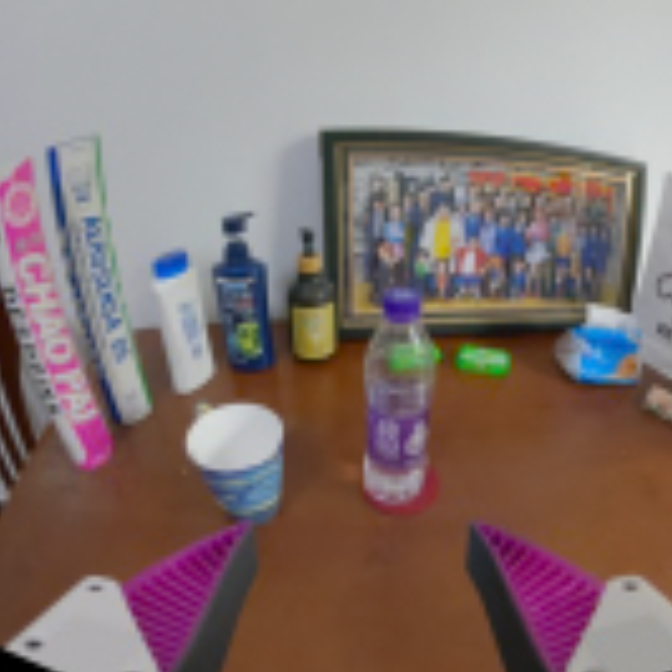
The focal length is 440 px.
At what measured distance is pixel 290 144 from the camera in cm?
67.1

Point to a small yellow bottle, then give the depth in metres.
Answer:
(310,305), 0.633 metres

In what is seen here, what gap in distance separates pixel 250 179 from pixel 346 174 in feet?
0.538

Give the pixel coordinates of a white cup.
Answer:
(240, 457)

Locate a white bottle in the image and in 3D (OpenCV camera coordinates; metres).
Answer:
(179, 320), at (-0.216, -0.023, 0.582)

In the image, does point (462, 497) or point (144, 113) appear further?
point (144, 113)

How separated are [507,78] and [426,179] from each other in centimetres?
24.6

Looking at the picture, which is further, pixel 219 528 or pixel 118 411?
pixel 118 411

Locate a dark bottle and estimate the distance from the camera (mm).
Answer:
(245, 295), 605 mm

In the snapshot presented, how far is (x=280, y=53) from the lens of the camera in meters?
0.594

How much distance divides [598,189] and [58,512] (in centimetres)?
97.5

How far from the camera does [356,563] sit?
0.385m

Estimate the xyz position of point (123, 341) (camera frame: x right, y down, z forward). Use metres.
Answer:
(-0.274, 0.003, 0.523)

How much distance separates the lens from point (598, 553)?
35.9 cm

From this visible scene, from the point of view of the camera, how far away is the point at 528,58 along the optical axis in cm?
59.8

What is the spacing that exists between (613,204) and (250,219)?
66.2 cm

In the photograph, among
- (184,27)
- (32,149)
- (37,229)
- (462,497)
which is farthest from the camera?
(32,149)

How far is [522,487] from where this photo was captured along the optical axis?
452 mm

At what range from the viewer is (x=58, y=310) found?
41.3 centimetres

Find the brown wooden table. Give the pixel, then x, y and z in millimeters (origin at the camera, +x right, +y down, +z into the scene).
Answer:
(366, 608), at (24, 243, 340)

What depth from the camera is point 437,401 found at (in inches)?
23.54

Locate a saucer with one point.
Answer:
(421, 487)

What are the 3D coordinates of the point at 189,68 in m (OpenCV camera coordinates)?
(-0.245, -0.438, 0.592)
